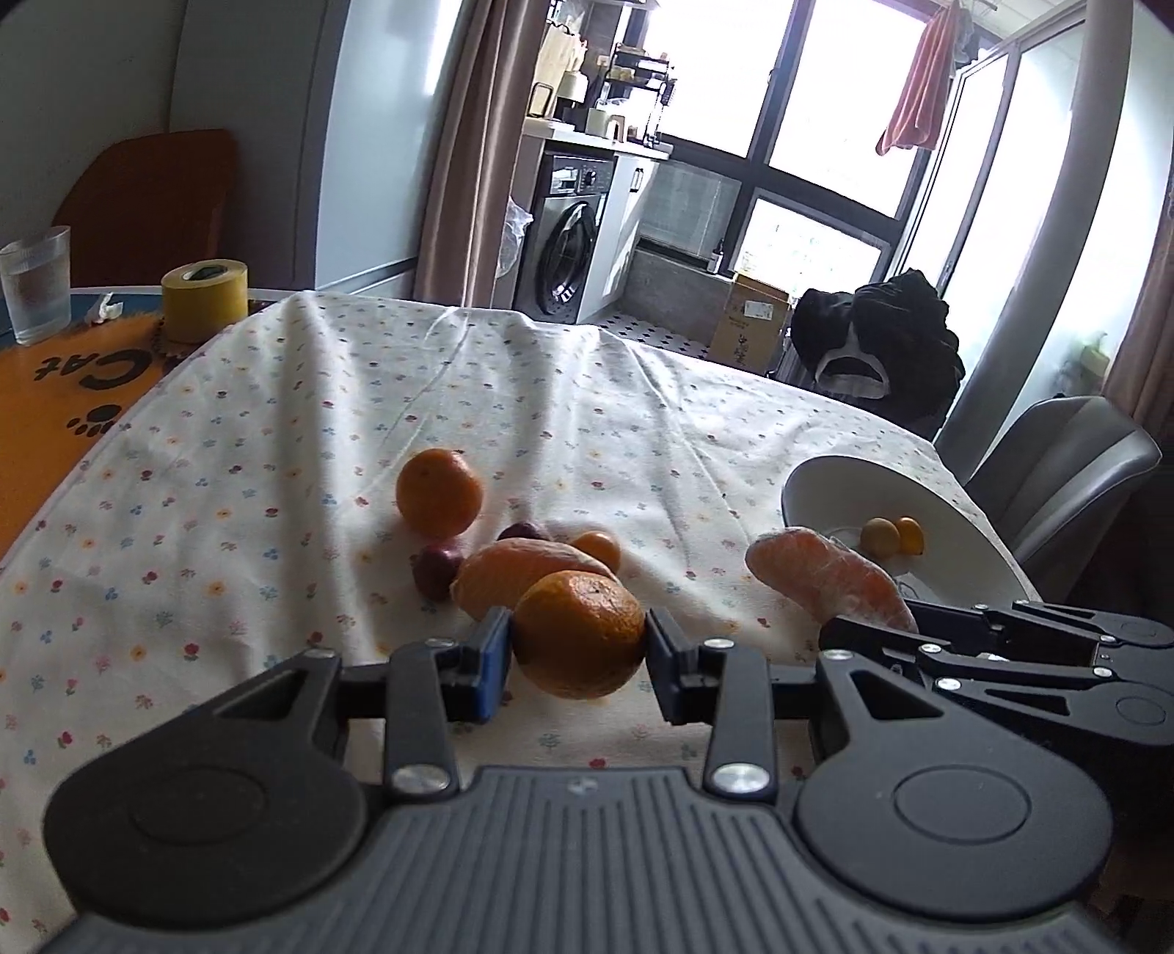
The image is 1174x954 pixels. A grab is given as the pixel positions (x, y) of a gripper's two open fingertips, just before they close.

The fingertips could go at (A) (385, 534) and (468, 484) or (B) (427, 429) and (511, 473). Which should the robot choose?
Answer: A

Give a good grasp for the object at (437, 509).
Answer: [[372, 505], [503, 520]]

